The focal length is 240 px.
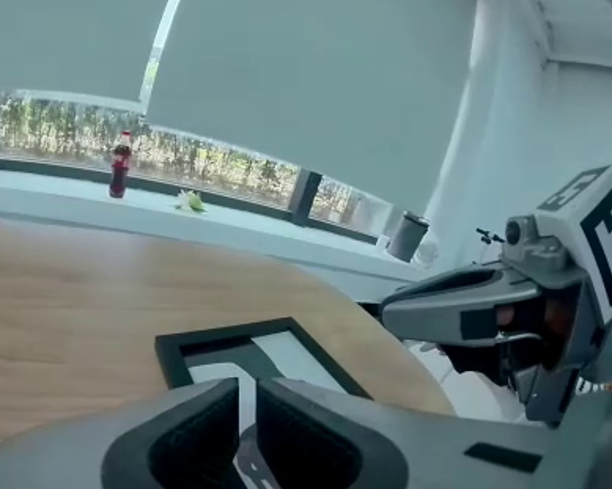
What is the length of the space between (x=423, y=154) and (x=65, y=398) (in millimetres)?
1864

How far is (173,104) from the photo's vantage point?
31.69 inches

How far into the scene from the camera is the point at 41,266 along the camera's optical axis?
166mm

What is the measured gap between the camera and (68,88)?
561mm

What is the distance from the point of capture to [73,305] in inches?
5.87

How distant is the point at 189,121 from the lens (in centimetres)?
86.0

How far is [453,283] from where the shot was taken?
6.81 inches

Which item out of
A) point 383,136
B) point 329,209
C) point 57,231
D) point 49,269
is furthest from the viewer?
point 329,209

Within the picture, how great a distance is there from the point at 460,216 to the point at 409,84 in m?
0.931

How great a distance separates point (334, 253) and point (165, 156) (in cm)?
95.8

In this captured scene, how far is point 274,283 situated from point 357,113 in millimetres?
1175

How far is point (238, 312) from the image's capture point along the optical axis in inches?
10.25

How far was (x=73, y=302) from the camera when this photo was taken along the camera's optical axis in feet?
0.500

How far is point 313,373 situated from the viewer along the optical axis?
0.210 metres

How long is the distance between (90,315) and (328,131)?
4.058 ft

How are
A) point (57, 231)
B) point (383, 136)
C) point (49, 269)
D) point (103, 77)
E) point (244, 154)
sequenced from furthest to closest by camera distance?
point (383, 136), point (244, 154), point (103, 77), point (57, 231), point (49, 269)

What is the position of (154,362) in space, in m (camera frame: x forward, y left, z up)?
(0.146, 0.114, -0.093)

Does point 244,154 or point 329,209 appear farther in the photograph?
point 329,209

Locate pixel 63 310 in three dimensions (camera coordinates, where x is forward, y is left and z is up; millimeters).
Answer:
(139, 214, -57)

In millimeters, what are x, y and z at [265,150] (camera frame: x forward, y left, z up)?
(1058, 176, 439)

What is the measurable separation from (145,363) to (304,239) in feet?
3.206

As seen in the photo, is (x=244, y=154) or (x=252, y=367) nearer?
(x=252, y=367)

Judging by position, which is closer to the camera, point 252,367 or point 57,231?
point 252,367
